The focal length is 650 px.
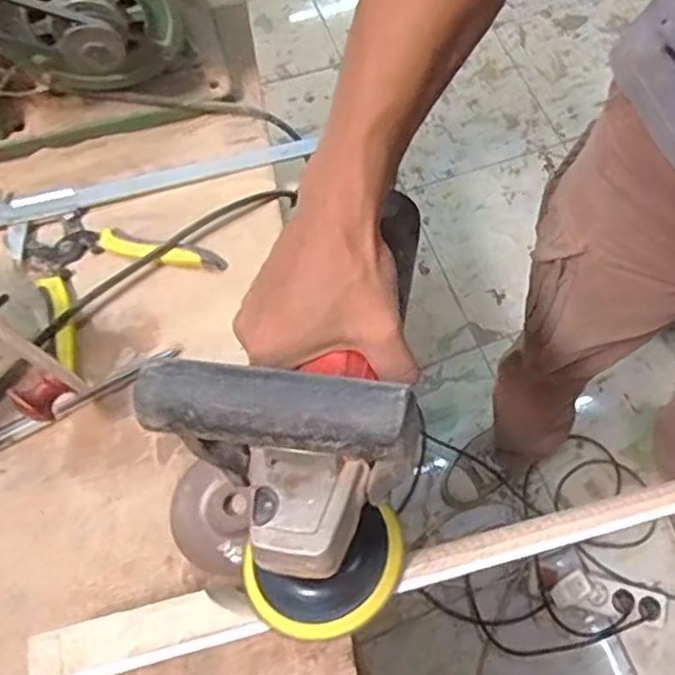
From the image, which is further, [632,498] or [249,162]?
[249,162]

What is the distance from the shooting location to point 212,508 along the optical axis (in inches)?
19.02

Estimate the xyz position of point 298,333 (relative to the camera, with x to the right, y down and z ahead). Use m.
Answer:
(-0.018, -0.004, 0.364)

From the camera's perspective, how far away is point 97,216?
585 millimetres

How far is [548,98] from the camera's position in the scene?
1.48 meters

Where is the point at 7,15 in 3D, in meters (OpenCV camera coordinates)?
(-0.232, -0.234, 0.497)

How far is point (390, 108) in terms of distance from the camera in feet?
1.17

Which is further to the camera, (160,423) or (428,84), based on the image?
(428,84)

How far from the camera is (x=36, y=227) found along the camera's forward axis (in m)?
0.58

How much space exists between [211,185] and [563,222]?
32.7cm

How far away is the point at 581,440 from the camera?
46.31 inches

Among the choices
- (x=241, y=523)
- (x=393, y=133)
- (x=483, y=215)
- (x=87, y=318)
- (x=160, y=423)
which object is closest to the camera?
(x=160, y=423)

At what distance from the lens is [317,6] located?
1.63 meters

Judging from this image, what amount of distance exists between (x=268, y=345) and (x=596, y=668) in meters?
0.96

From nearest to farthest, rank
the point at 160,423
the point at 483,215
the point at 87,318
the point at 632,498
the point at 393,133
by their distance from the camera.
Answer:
the point at 160,423 → the point at 393,133 → the point at 632,498 → the point at 87,318 → the point at 483,215

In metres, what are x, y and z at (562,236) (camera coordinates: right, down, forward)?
(0.220, -0.099, 0.601)

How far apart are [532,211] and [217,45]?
89.6 cm

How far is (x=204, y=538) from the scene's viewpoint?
1.571 feet

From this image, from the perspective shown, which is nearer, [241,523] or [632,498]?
[632,498]

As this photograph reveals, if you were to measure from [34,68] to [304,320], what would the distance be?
0.35 m

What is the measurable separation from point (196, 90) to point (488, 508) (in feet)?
2.76

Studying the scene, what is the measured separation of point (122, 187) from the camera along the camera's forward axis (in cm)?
59.5

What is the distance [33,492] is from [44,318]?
0.451 feet
